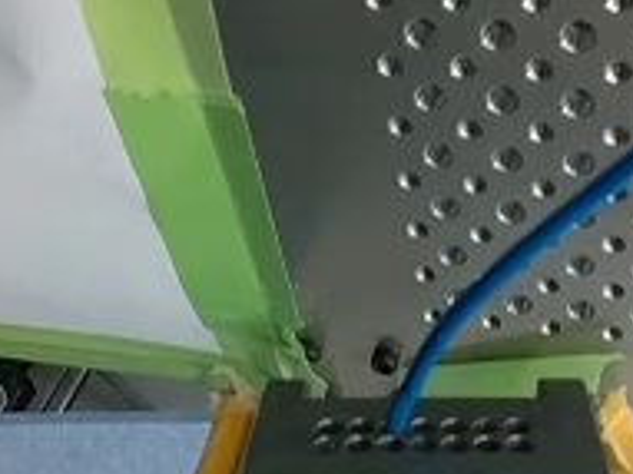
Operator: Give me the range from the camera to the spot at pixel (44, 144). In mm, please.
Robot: roughly 342 mm
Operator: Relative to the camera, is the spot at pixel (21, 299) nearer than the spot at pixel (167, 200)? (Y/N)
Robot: N
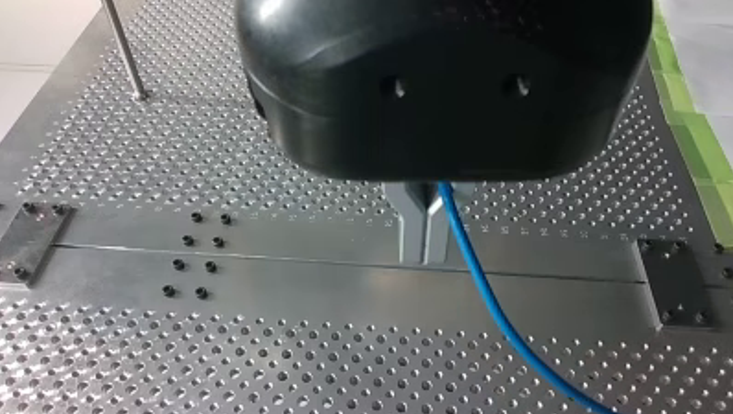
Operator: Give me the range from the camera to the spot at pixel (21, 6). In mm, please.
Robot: roughly 1683 mm
